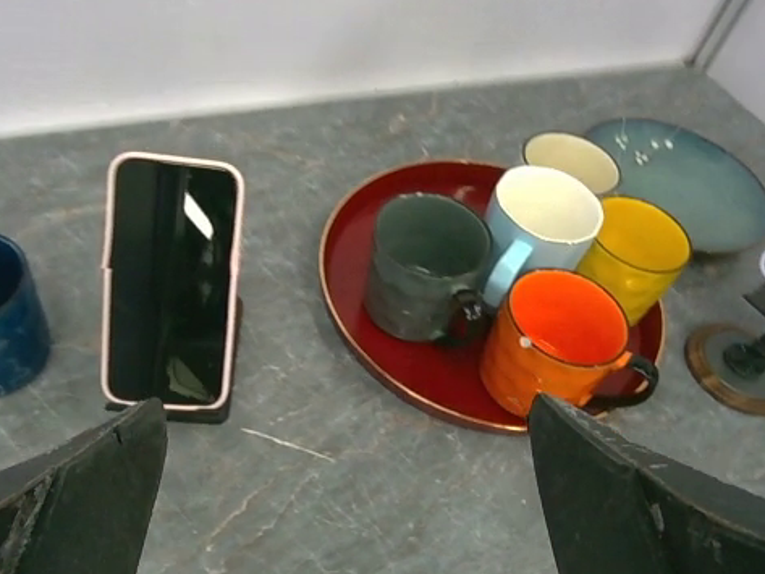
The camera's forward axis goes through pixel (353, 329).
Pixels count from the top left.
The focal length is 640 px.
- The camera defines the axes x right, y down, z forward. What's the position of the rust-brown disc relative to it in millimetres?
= 344, 55, 527
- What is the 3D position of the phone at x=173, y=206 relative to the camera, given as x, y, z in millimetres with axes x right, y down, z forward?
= -102, -70, 360
